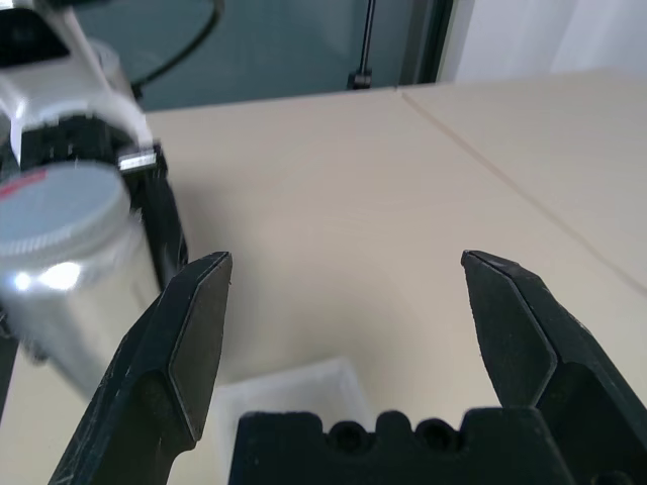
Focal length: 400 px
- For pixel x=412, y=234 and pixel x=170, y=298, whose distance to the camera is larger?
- Farther: pixel x=412, y=234
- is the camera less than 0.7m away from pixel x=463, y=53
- no
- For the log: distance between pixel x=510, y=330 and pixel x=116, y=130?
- Best guess: 0.180m.
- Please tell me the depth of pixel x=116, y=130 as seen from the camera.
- Looks like 0.183m.
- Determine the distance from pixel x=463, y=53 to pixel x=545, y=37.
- approx 0.247m
